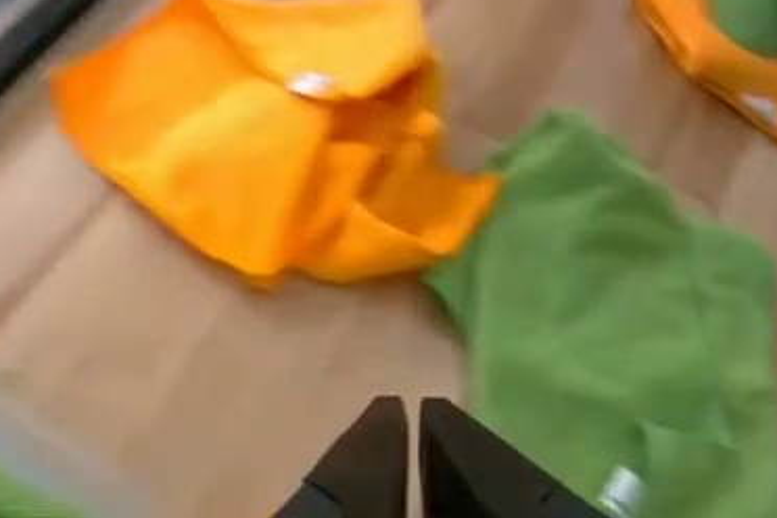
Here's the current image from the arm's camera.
Grasp planning: width of the orange towel @ <251, 111>? [cm]
21.0 centimeters.
What's the distance to the orange towel @ <251, 111> from the camera position? [cm]
38.0 centimeters.
depth of the bright green towel @ <608, 295>
[cm]
36.3 centimeters.
